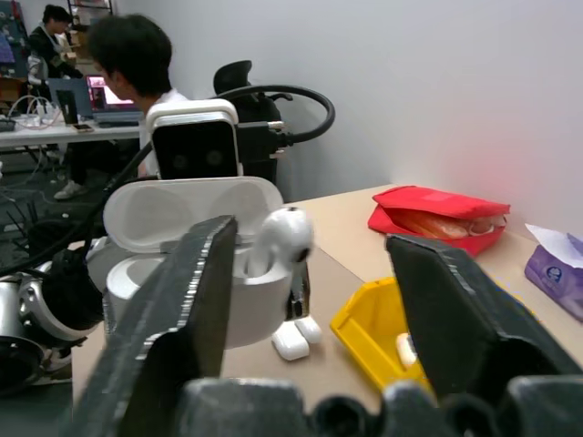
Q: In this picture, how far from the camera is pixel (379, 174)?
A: 39.0 inches.
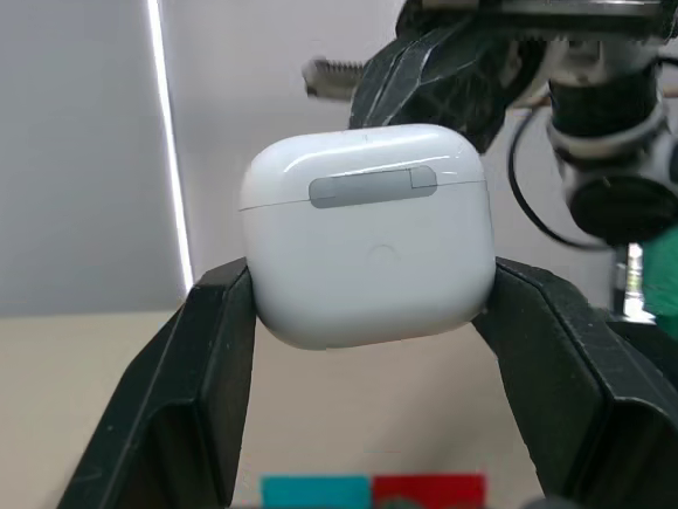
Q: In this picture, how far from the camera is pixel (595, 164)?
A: 11.0 inches.
